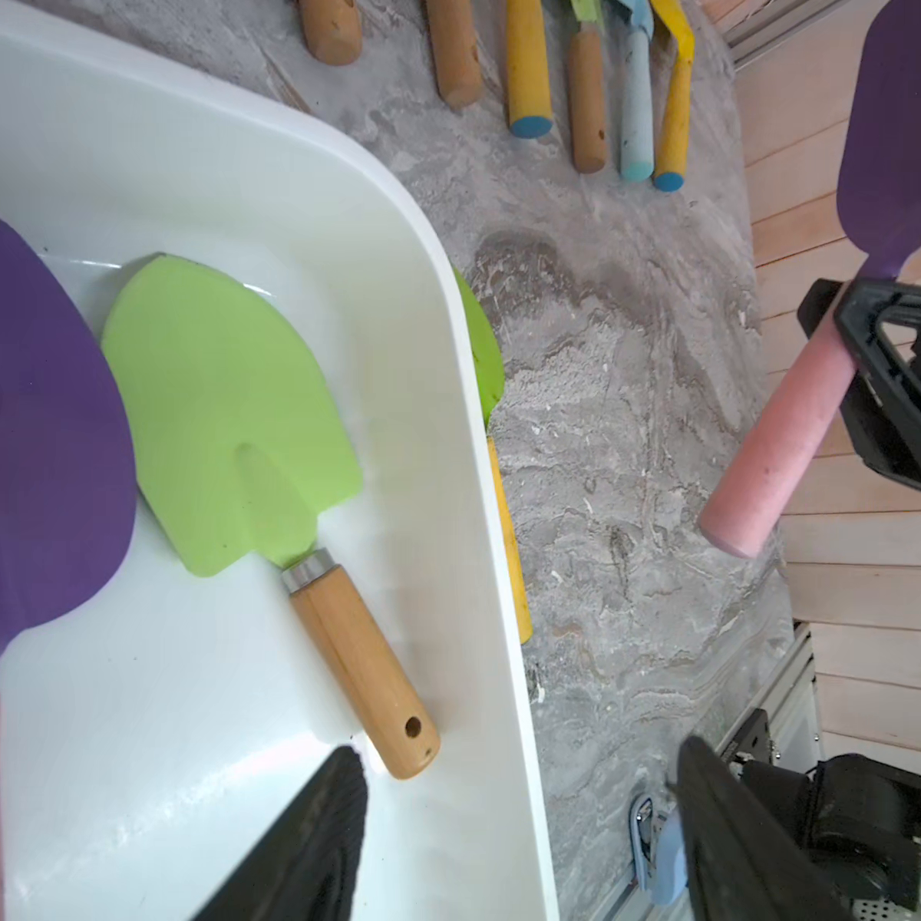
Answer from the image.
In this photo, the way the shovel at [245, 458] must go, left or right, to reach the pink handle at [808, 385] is right.
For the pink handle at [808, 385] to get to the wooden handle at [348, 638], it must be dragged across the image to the left.
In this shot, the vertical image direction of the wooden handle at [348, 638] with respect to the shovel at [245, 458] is down.
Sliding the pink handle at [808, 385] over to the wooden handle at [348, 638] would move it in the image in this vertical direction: down.
